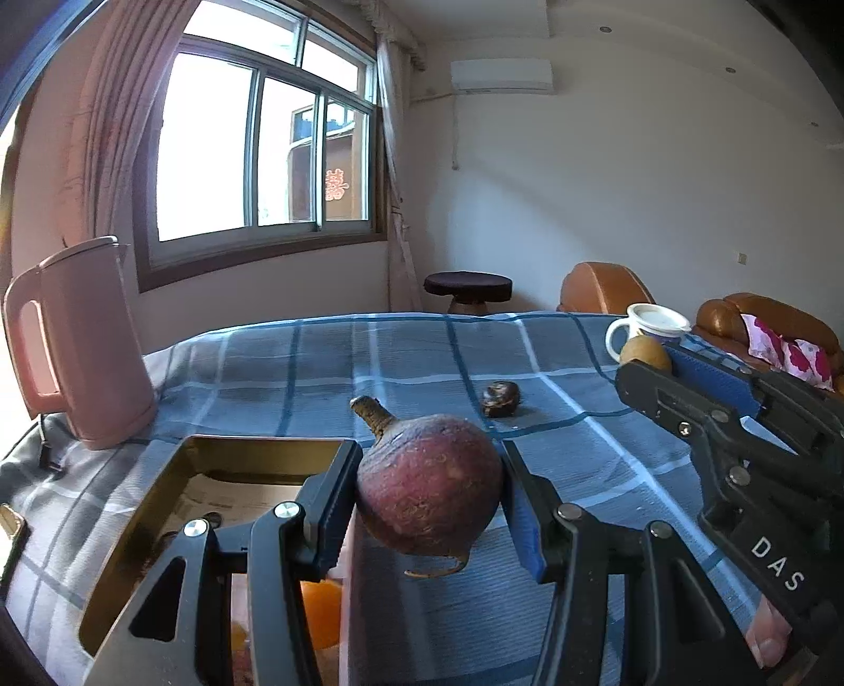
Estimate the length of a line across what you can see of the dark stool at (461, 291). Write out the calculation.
Actual size ≈ 57.7 cm
Edge pixels: (425, 289), (511, 296)
Size in the image = sqrt((511 - 425)^2 + (296 - 289)^2) = 86 px
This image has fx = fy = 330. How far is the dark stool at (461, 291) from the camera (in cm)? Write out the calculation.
Depth = focal length * actual size / size in the image = 330 * 57.7 / 86 = 221.4 cm
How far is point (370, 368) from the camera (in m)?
0.386
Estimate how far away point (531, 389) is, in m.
0.374
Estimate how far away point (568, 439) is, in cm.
28.4
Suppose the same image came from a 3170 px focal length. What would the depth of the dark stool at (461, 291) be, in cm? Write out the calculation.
Depth = focal length * actual size / size in the image = 3170 * 57.7 / 86 = 2126.8 cm
